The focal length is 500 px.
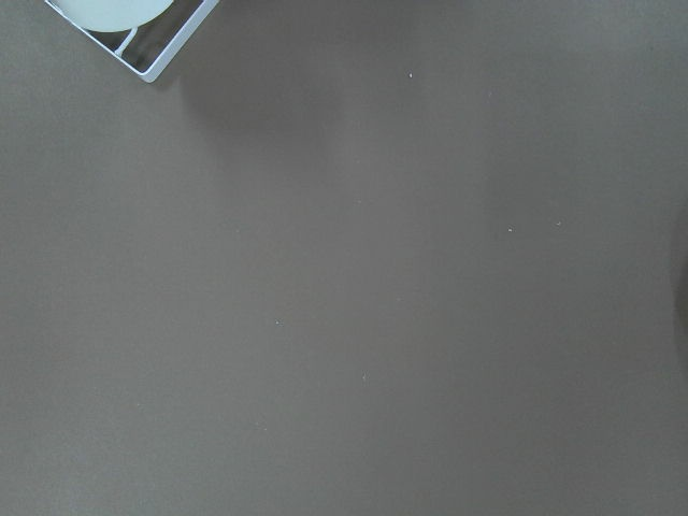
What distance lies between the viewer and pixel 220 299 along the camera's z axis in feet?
1.168

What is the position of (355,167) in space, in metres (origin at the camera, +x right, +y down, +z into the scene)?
(0.008, -0.068, 0.362)

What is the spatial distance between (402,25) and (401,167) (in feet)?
0.341

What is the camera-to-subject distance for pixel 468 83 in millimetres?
366

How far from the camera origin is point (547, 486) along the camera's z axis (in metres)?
0.362

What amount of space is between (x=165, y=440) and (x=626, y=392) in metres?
0.335

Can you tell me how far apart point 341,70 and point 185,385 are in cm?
25.2

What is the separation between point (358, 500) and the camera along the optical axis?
357 millimetres

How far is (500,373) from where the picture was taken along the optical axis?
1.190 ft

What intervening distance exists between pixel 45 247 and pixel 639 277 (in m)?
0.429

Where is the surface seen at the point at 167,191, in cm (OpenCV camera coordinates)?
(-12.6, -4.9, 35.6)

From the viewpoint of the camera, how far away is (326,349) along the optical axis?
35.8 centimetres

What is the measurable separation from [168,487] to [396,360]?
184 mm

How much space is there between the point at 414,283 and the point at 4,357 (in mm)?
294

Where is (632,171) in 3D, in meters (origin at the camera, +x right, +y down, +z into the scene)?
(0.213, -0.066, 0.369)

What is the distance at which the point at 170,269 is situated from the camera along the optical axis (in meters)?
0.355

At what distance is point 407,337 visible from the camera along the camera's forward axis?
1.183 ft

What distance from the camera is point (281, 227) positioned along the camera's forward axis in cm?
35.9
